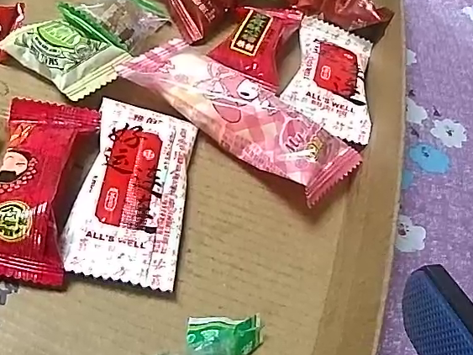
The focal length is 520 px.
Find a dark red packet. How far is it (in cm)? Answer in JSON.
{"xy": [15, 241], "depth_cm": 14.9}
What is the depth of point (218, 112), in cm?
18.8
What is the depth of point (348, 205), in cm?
18.7
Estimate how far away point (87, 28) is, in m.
0.214
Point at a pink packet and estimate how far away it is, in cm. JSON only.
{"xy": [239, 115], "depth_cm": 18.6}
